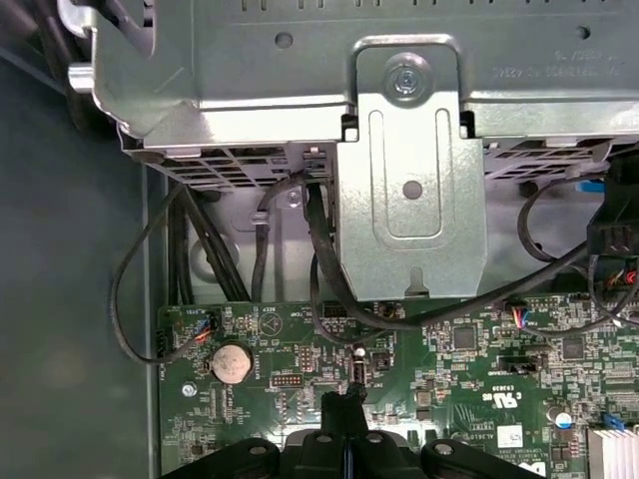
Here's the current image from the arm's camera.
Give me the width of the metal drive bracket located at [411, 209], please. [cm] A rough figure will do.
5
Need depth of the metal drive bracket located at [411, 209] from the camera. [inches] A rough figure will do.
5
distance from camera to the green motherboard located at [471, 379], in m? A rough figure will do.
0.21
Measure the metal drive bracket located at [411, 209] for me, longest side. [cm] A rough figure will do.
9
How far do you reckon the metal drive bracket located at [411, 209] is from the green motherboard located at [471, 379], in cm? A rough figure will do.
13
